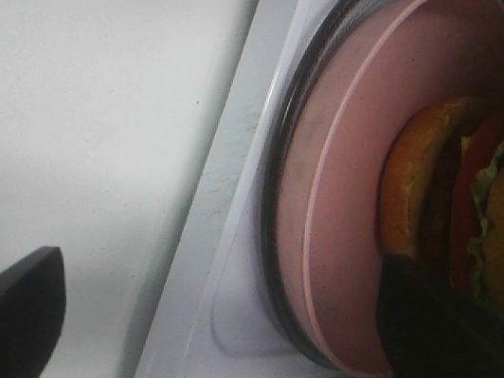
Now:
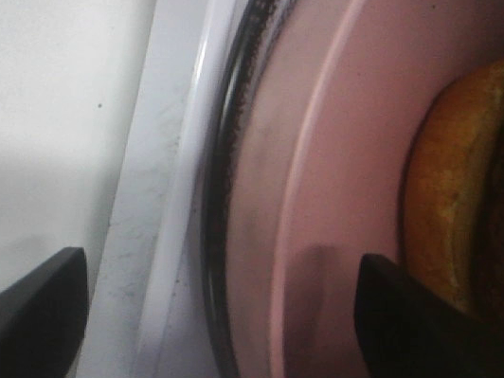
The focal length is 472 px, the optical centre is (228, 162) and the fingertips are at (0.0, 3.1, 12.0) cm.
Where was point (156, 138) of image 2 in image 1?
[240, 124]
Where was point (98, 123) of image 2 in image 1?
[196, 112]
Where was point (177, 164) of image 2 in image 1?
[254, 139]
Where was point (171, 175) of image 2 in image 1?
[249, 145]
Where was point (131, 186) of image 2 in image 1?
[219, 150]
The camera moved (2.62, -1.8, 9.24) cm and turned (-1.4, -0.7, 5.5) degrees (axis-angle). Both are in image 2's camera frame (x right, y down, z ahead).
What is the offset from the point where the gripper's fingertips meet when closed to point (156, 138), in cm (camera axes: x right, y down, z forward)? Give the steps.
In image 1: (240, 124)
Lens distortion: small
With the camera's turn undone = (240, 124) rotated by (1.4, 0.7, -5.5) degrees = (242, 111)
Shift in x = 242 - 156 = 86 px
Pixels from centre = 242 - 228 = 14 px
Depth = (focal length × move right - pixels from centre × move ahead) / shift = (472 × 2.62 - 14 × 9.24) / 86 = (1236.64 - 129.36) / 86 = 1107.28 / 86 = 12.9 cm
Right of the camera = (x - centre x) × depth / focal length = (156 - 228) × 12.9 / 472 = -2.0 cm
Down from the camera = (y - centre y) × depth / focal length = (138 - 162) × 12.9 / 472 = -0.7 cm
Offset = (right, down, depth) - fingertips = (-2.0, -0.7, 12.9) - (0.0, 3.1, 12.0) = (-2.0, -3.8, 0.9) cm
If I closed now, would that point be between the fingertips? no
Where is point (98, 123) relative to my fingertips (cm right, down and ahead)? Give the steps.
In image 1: (196, 112)
Lens distortion: small
With the camera's turn undone = (196, 112) rotated by (1.4, 0.7, -5.5) degrees = (196, 103)
Shift in x = 196 - 98 = 98 px
Pixels from centre = 196 - 228 = -32 px
Depth = (focal length × move right - pixels from centre × move ahead) / shift = (472 × 2.62 - (-32) × 9.24) / 98 = (1236.64 - (-295.68)) / 98 = 1532.32 / 98 = 15.6 cm
Right of the camera = (x - centre x) × depth / focal length = (98 - 228) × 15.6 / 472 = -4.3 cm
Down from the camera = (y - centre y) × depth / focal length = (123 - 162) × 15.6 / 472 = -1.3 cm
Offset = (right, down, depth) - fingertips = (-4.3, -1.3, 15.6) - (0.0, 3.1, 12.0) = (-4.3, -4.4, 3.6) cm
If I closed now, would that point be between the fingertips? no
